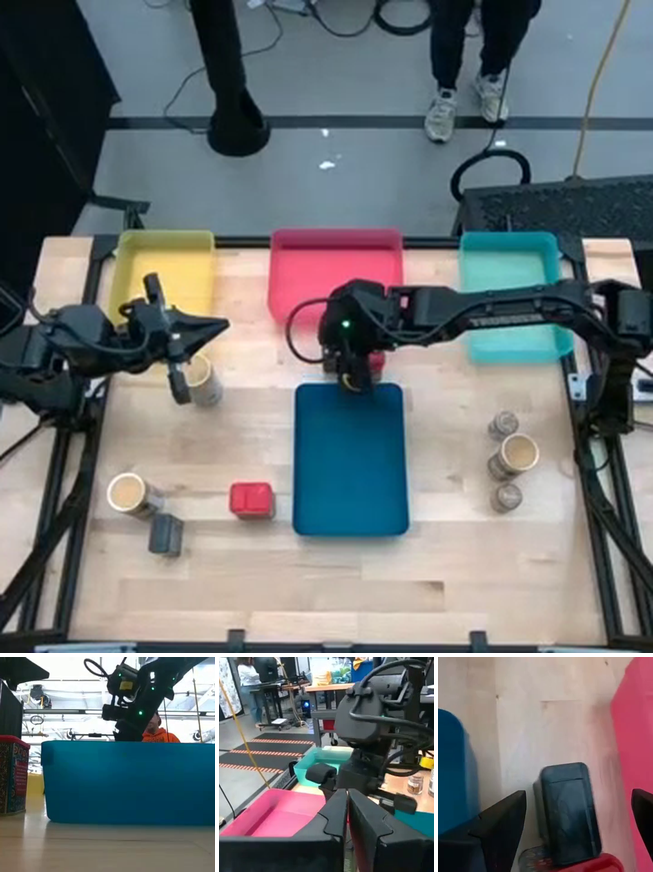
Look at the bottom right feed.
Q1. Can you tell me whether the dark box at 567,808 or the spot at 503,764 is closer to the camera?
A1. The dark box at 567,808.

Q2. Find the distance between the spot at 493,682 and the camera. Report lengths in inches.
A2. 8.2 in.

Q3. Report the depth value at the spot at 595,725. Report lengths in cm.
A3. 21.4 cm.

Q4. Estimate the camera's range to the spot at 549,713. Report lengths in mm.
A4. 210 mm.

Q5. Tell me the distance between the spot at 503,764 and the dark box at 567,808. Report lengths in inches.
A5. 3.9 in.

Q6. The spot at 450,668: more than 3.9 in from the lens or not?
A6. Yes.

